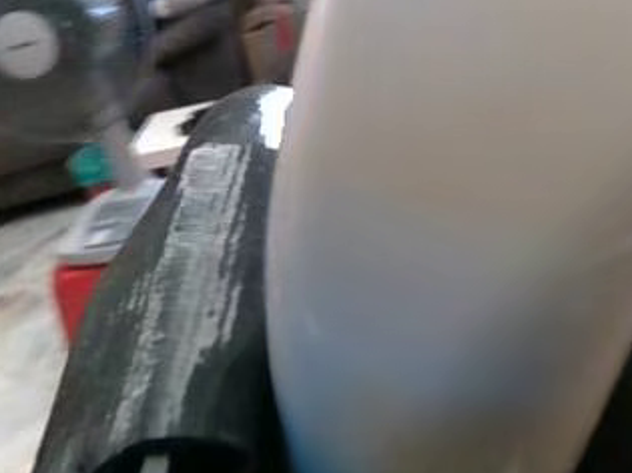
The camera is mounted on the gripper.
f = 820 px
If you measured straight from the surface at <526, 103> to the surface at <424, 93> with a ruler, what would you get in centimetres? 0.8 cm
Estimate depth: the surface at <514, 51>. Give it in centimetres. 6.2 cm
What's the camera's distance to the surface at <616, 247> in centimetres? 6.8 cm
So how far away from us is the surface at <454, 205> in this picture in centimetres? 6.8 cm
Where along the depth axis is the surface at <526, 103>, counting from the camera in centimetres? 6.3 cm
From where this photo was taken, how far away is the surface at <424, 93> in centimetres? 6.5 cm
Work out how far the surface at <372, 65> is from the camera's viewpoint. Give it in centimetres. 6.8 cm
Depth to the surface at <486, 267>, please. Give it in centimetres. 6.9 cm
